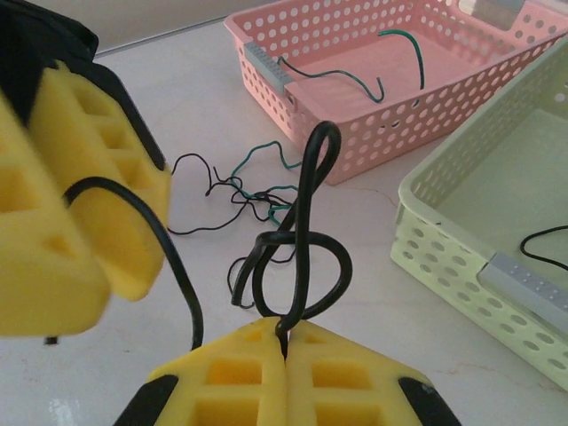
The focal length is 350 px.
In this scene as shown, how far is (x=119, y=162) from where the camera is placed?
0.093 meters

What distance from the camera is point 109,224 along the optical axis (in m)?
0.086

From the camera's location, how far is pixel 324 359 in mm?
71

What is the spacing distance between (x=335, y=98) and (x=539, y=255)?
0.824 ft

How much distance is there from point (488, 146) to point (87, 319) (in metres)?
0.345

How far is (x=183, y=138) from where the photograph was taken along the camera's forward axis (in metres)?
0.374

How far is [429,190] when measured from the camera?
0.253 meters

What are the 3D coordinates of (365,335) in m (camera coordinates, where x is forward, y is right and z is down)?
(0.239, 0.057, 0.084)

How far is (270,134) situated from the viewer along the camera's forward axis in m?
0.371

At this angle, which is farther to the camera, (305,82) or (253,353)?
(305,82)

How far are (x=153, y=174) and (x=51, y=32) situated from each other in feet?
0.163

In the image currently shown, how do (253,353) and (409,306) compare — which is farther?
(409,306)

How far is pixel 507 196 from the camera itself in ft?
0.995

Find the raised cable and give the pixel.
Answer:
(302, 226)

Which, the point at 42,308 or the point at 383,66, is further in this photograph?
the point at 383,66

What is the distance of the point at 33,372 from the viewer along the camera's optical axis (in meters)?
0.232

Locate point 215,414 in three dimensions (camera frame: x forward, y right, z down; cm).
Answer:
(6.0, -1.2, 3.5)

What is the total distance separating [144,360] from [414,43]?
469 mm
